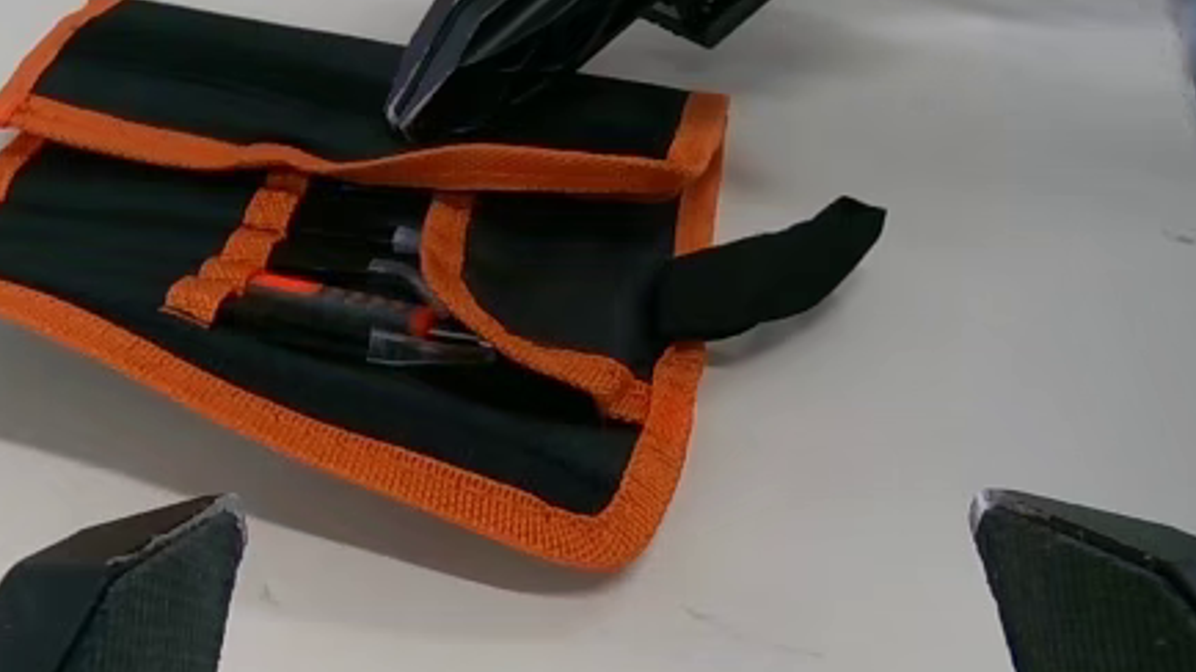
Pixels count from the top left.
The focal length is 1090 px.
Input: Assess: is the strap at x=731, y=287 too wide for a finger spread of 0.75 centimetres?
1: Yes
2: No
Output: 1
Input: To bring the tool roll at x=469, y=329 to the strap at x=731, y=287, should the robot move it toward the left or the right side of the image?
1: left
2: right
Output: 2
